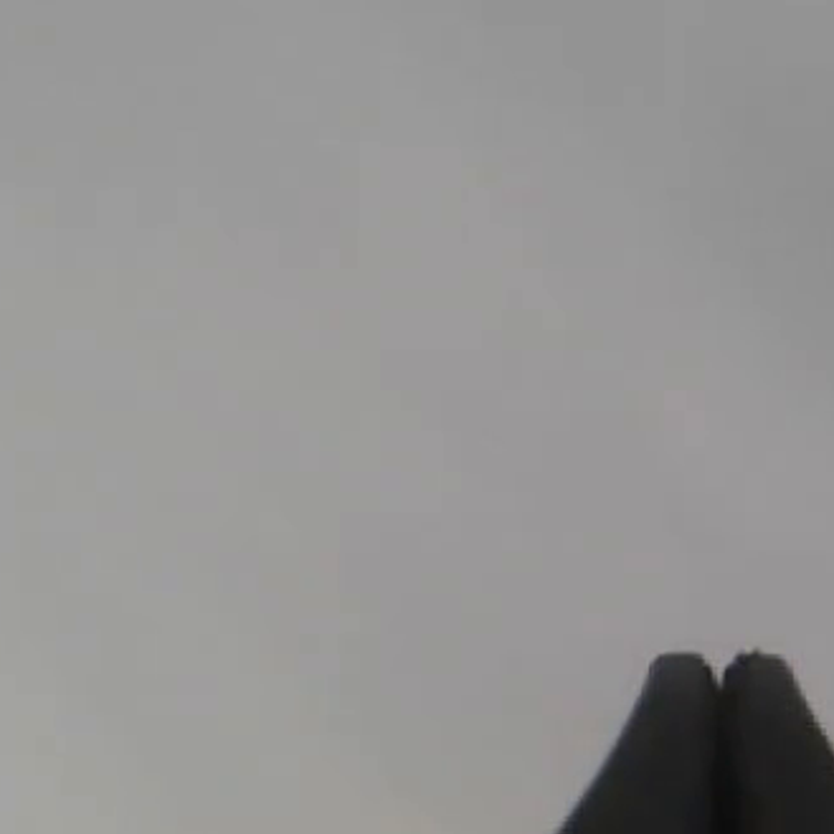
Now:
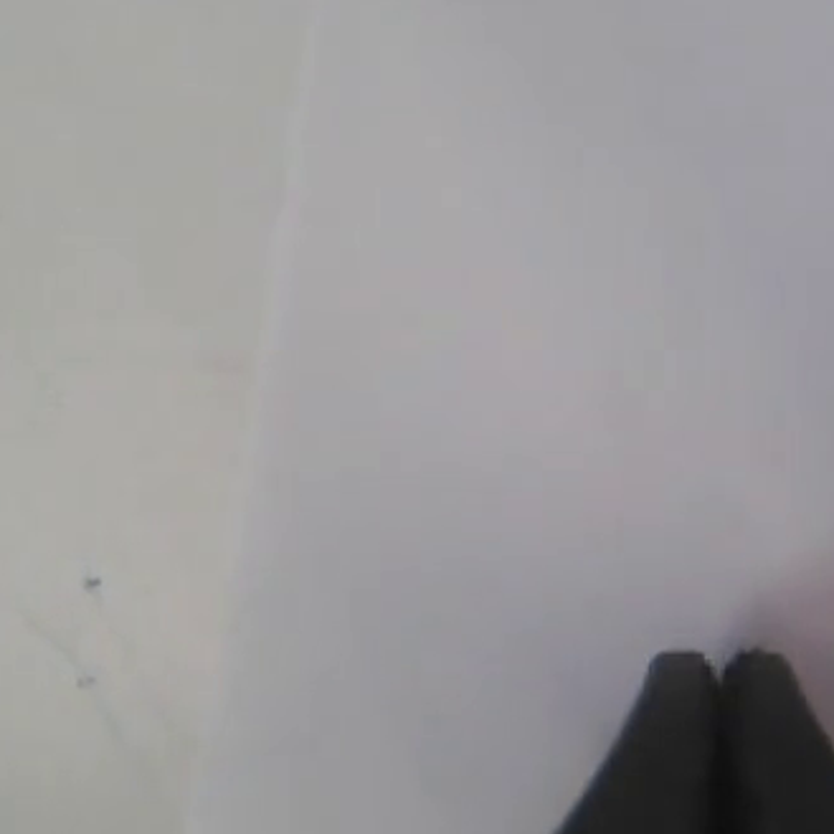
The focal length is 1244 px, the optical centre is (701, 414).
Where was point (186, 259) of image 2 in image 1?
out of view
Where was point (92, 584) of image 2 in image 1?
out of view
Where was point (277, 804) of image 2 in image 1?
out of view
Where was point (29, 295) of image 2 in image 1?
out of view
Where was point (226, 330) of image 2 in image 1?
out of view
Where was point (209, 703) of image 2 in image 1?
out of view
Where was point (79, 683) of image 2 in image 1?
out of view
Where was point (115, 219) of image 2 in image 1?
out of view
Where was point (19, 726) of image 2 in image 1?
out of view
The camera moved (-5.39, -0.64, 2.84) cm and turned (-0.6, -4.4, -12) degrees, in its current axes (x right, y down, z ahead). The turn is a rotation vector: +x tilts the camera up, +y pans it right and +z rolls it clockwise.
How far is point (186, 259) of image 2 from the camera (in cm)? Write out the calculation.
Same point in image 1: out of view, so can't triangulate
Depth ≈ 12.2 cm
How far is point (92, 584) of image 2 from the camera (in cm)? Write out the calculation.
Same point in image 1: out of view, so can't triangulate
Depth ≈ 12.1 cm
